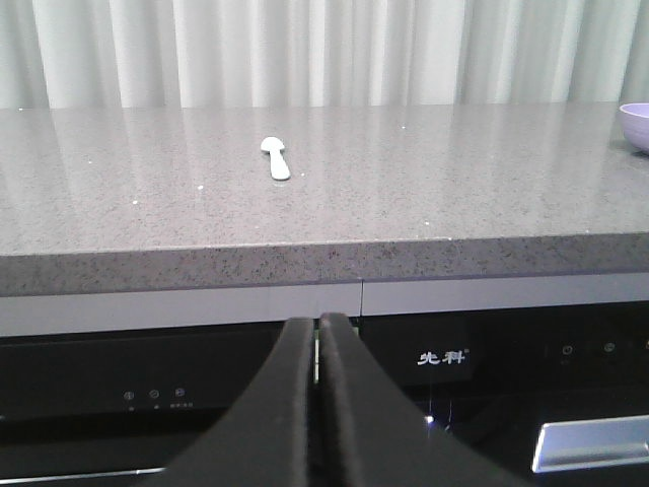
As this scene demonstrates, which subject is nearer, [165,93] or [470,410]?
[470,410]

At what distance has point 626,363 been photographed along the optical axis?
0.53m

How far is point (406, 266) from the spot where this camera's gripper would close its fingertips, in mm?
350

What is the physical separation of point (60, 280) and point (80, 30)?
73.5 centimetres

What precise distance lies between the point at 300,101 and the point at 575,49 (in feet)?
1.90

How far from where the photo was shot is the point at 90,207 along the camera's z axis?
520mm

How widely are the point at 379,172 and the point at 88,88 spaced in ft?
2.31

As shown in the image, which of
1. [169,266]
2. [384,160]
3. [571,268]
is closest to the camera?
[169,266]

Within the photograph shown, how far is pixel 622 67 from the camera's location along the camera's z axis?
1.07 meters

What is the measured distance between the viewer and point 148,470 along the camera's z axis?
1.667 feet

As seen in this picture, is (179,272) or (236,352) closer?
(179,272)

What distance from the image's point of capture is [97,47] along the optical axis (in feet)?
3.33

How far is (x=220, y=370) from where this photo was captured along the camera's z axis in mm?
500

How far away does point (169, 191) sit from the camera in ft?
1.85

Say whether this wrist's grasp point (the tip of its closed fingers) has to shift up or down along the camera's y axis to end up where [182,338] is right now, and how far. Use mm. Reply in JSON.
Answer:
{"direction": "down", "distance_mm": 81}

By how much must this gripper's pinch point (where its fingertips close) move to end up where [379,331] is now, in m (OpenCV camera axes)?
(0.067, 0.079, 0.381)

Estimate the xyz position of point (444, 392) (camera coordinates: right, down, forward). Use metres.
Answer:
(0.142, 0.183, 0.542)

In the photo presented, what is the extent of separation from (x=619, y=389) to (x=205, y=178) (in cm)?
51.4

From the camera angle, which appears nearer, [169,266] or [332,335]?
[332,335]

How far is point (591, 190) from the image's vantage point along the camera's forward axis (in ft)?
1.86

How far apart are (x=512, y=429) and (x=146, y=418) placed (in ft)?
1.26

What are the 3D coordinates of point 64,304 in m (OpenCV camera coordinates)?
(-0.221, 0.074, 0.452)

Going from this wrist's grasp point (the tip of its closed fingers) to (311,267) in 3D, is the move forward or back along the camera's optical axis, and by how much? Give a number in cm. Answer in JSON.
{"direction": "forward", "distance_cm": 33.1}

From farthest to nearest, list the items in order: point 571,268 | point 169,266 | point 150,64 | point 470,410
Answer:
point 150,64 > point 470,410 > point 571,268 > point 169,266

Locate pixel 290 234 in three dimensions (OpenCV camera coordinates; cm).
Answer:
(-2.0, 1.2, 45.9)

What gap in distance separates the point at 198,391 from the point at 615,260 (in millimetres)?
421

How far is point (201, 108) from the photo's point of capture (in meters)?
1.01
